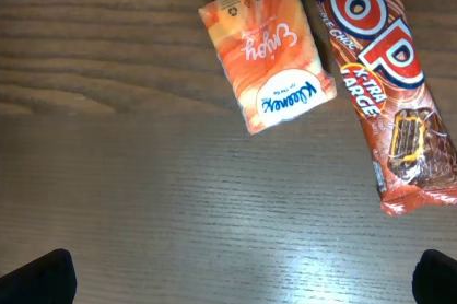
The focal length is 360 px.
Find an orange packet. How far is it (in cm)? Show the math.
Pixel: (256, 23)
Opposite edges: (225, 68), (309, 33)
Apparent size = sqrt((309 - 225)**2 + (68 - 33)**2) = 91 px
Actual size ~ 4.7 cm
Depth = focal length * actual size / apparent size = 360 * 4.7 / 91 = 18.6 cm
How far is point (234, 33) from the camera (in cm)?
18.7
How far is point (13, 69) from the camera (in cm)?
23.6
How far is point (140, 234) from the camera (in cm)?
24.8
